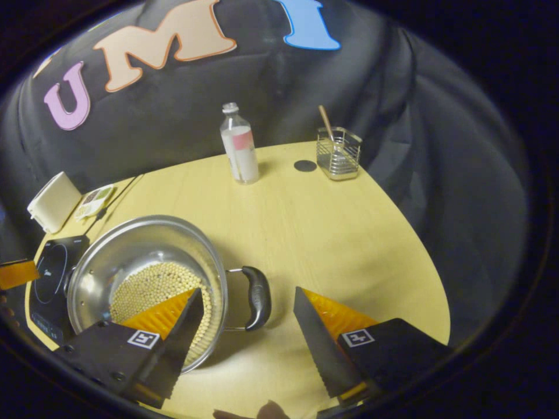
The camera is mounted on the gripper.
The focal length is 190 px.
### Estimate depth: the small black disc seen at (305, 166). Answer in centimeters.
44.1 centimeters

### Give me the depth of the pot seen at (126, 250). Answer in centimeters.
23.0 centimeters

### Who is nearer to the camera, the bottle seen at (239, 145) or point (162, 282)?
Point (162, 282)

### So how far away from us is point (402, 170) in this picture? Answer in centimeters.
62.0 centimeters

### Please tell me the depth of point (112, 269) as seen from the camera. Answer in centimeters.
20.9 centimeters

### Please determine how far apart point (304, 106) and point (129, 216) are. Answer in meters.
0.574 meters

